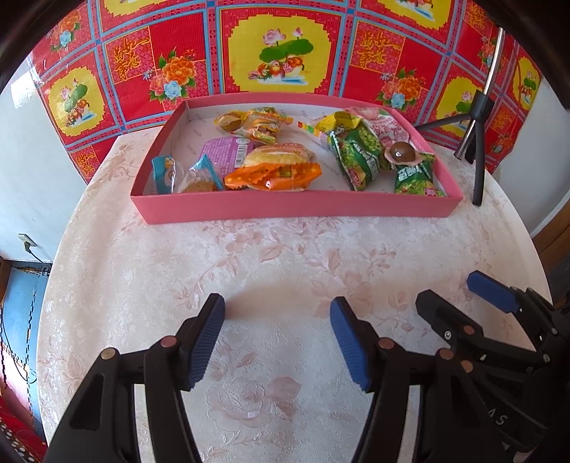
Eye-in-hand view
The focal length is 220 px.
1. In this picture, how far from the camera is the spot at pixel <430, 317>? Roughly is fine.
10 centimetres
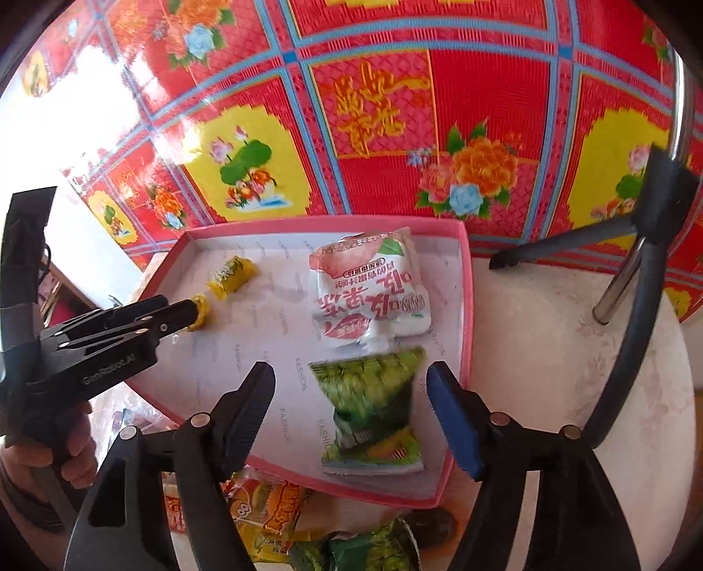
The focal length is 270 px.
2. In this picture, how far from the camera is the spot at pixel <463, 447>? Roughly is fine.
7 centimetres
